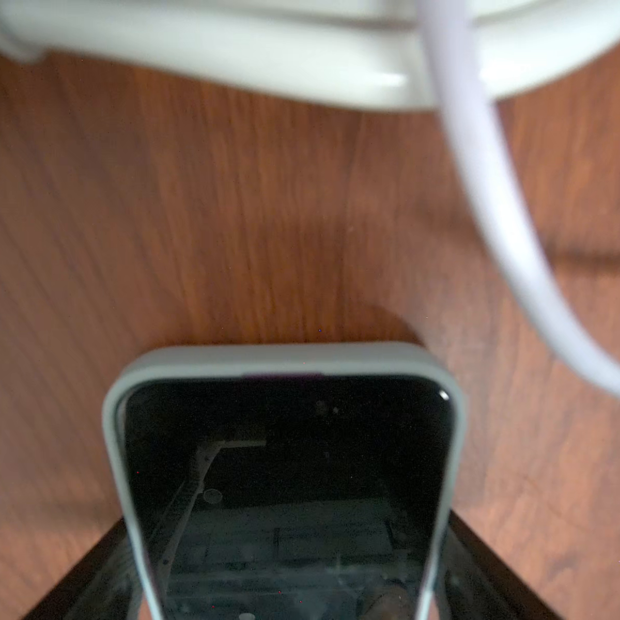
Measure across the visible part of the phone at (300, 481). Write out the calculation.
True size: about 7.4 cm
Opposite edges: (116, 481), (453, 481)
Size in the image = 453 - 116 = 337 px
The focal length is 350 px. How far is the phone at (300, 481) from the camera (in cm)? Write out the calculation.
Depth = focal length * true size / size in the image = 350 * 7.4 / 337 = 7.7 cm
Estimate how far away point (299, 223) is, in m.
0.068
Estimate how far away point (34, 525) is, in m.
0.094
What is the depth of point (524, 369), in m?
0.082
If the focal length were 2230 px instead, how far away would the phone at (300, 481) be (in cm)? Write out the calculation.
Depth = focal length * true size / size in the image = 2230 * 7.4 / 337 = 49.0 cm
